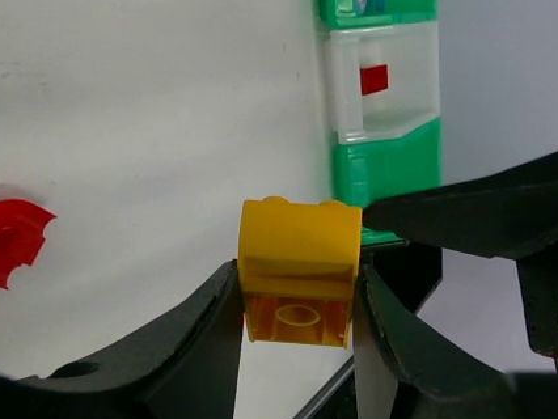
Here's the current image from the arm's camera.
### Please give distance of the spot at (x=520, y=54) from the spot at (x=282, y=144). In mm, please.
The distance of the spot at (x=520, y=54) from the spot at (x=282, y=144) is about 389 mm.

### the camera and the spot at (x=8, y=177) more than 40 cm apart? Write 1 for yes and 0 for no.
0

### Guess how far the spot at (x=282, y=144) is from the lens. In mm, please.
From the lens, the spot at (x=282, y=144) is about 515 mm away.

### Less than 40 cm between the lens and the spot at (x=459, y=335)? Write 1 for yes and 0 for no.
0

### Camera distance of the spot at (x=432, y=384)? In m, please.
Along the camera's viewing axis, the spot at (x=432, y=384) is 0.06 m out.

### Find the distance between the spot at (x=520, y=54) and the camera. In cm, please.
The range from the camera to the spot at (x=520, y=54) is 67 cm.

